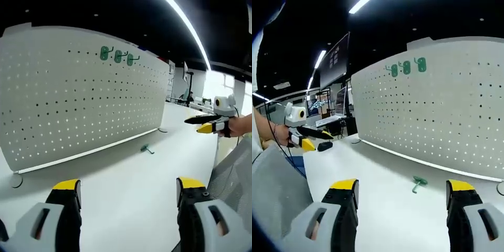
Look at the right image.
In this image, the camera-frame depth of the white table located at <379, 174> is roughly 13.1 in.
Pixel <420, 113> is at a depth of 12.0 in.
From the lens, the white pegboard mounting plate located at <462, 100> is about 7.9 in away.
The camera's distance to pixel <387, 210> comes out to 7.7 in.
